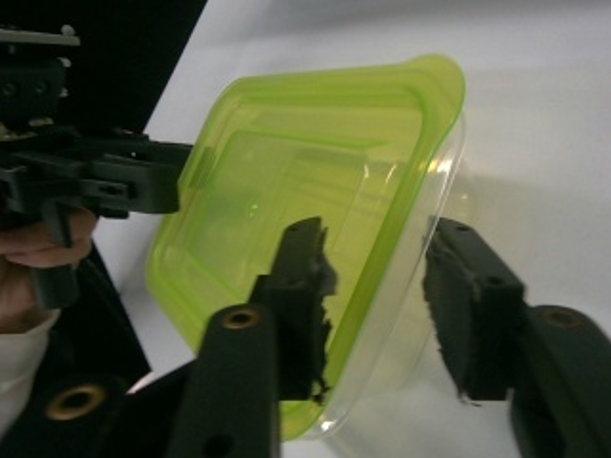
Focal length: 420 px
**Distance from camera: which is greater, the point at (400, 353) or the point at (233, 334)?**
point at (400, 353)

**Where along the depth axis is the point at (48, 306), counting from the camera (m)?**
0.279

**Which of the point at (432, 411) and the point at (298, 289) is the camera farther from?**
point at (432, 411)

**How far does the point at (243, 62) lie from the point of view of this shot (m)?**
0.335

**the depth at the point at (463, 374) (m)?**
0.075

**how far away is the point at (432, 411) from the point at (400, 353)
(in m)**
0.022

**Between the point at (243, 62) and the point at (463, 374), what's the distance (m)?**
0.316

